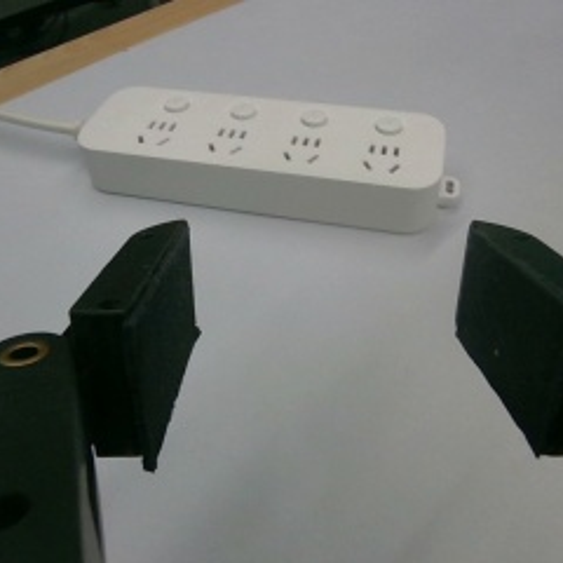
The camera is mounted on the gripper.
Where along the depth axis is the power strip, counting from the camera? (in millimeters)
~265 millimetres
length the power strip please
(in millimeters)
~201 millimetres
